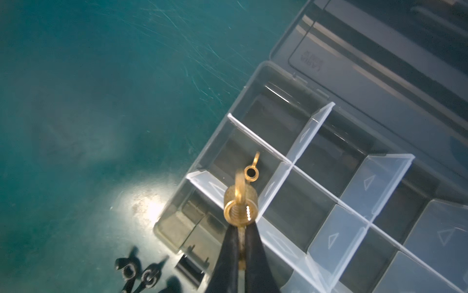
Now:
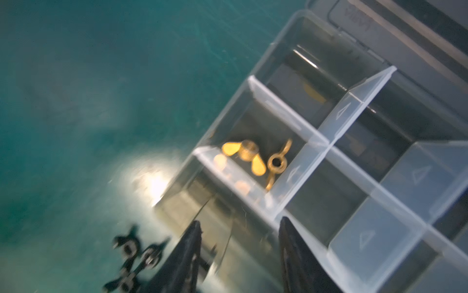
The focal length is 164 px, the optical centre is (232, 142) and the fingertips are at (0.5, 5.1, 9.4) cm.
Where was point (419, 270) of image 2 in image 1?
[385, 265]
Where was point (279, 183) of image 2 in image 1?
[261, 197]
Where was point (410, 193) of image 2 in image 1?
[362, 198]
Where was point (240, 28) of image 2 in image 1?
[222, 70]
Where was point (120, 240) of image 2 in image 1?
[120, 263]
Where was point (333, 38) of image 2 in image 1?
[290, 80]
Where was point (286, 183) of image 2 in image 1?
[264, 196]
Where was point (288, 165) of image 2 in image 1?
[268, 180]
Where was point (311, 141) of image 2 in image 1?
[282, 161]
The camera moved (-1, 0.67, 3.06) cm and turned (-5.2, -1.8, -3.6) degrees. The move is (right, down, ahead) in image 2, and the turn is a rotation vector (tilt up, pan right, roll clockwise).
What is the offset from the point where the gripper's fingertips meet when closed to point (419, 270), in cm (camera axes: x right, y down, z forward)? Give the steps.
In image 1: (385, 265)
Lens distortion: small
Without the rotation = (385, 265) rotated by (5.2, 1.8, 3.6) degrees = (377, 255)
Disparity in x = 377 - 419 = -42 px
Pixels from centre = 377 - 232 = 145 px
Depth = (focal length * move right - pixels from centre * move ahead) / disparity = (164 * (-1) - 145 * 3.06) / (-42) = (-164 - 443.7) / (-42) = -607.7 / (-42) = 14.5 cm
Right of the camera: about 16.5 cm
Down from the camera: about 10.6 cm
From the fingertips = (right, down, depth) - fingertips = (16.5, 10.6, 14.5) - (0.5, 5.1, 9.4) = (16.0, 5.5, 5.1) cm
Between the fingers? no
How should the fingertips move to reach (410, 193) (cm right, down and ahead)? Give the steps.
In image 1: (362, 198)
Lens distortion: small
Without the rotation = (362, 198) rotated by (5.2, 1.8, 3.6) degrees = (363, 191)
Disparity in x = 363 - 410 = -47 px
Pixels from centre = 363 - 232 = 131 px
Depth = (focal length * move right - pixels from centre * move ahead) / disparity = (164 * (-1) - 131 * 3.06) / (-47) = (-164 - 400.86) / (-47) = -564.86 / (-47) = 12.0 cm
Right of the camera: about 13.1 cm
Down from the camera: about 3.5 cm
From the fingertips = (right, down, depth) - fingertips = (13.1, 3.5, 12.0) - (0.5, 5.1, 9.4) = (12.6, -1.6, 2.6) cm
Between the fingers? no
